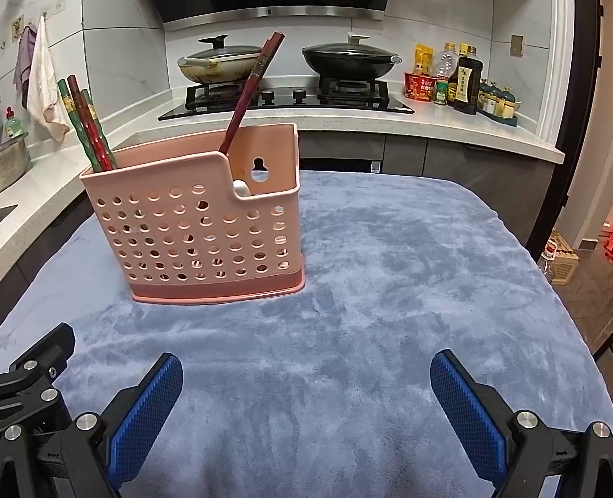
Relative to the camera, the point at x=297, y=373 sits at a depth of 22 centimeters.
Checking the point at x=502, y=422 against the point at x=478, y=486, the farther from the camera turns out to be the point at x=478, y=486.
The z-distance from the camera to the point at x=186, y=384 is 21 centimeters.
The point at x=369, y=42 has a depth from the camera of 106 centimeters.
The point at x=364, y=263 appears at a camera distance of 31 centimeters.
